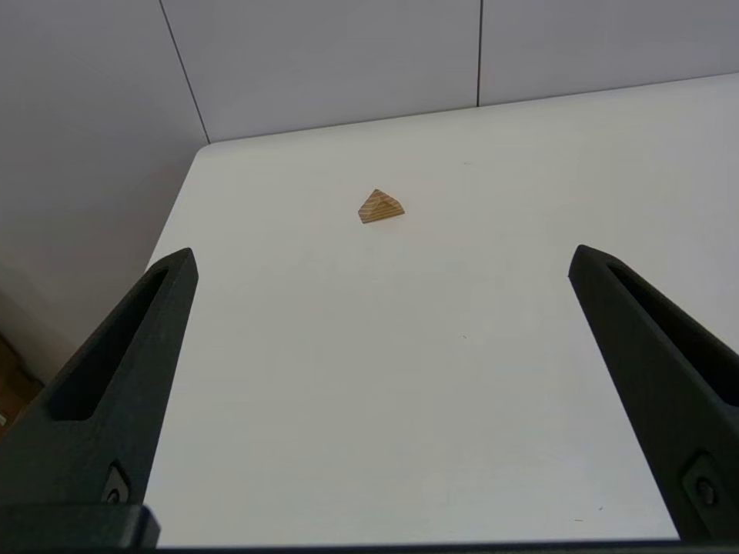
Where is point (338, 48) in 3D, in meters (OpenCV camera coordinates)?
(-0.041, -0.298, 0.650)

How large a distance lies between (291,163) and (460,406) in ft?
1.345

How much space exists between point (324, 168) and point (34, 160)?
459 millimetres

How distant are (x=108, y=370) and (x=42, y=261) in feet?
3.098

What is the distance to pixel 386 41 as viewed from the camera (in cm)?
64.8

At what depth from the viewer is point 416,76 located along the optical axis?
682 millimetres

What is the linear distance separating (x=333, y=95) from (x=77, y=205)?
0.455 meters

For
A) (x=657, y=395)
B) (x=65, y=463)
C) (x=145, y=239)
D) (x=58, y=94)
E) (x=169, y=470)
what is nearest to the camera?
(x=65, y=463)

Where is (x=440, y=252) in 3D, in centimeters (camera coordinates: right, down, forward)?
(7.0, -2.4, 49.3)

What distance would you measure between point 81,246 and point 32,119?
0.766 feet

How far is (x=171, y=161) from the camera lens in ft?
2.435

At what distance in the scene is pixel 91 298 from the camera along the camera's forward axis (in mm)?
927

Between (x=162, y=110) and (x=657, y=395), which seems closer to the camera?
(x=657, y=395)

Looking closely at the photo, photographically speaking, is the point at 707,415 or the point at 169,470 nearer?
the point at 707,415

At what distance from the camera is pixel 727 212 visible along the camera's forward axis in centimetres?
49.9

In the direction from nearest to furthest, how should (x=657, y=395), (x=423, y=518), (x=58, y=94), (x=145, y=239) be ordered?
(x=657, y=395)
(x=423, y=518)
(x=58, y=94)
(x=145, y=239)

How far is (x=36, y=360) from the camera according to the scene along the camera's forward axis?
1.060m

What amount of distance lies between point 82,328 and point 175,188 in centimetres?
42.7

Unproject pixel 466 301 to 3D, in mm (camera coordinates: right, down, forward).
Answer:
(85, 22, 441)

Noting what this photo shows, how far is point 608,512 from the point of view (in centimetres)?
30.1

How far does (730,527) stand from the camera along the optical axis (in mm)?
69

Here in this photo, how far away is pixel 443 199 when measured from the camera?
55.8 cm

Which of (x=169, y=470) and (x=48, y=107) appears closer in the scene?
(x=169, y=470)
